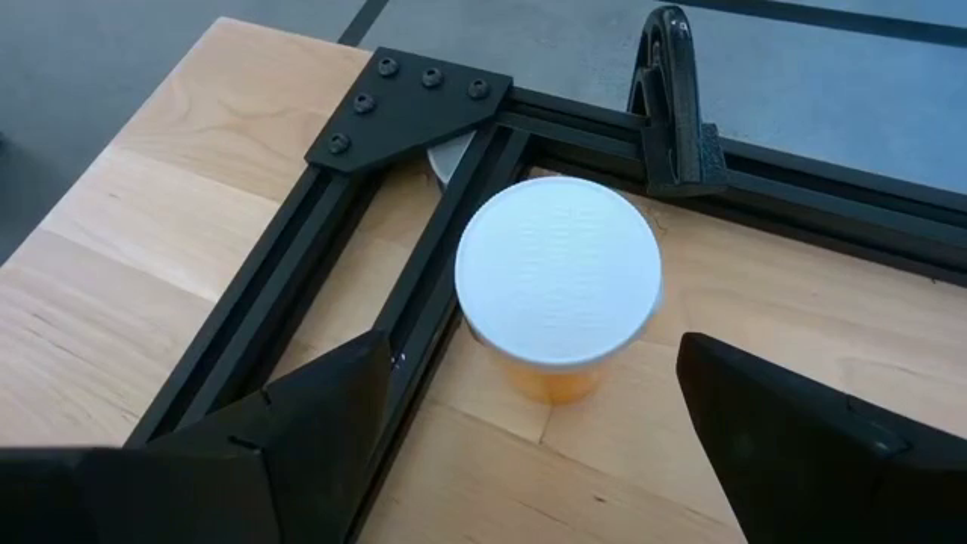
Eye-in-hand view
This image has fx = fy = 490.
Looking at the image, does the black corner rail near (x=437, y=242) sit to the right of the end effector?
Nope.
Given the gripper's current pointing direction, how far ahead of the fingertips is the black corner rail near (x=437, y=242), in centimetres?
6.5 centimetres.
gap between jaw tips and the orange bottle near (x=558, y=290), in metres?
0.017 metres.
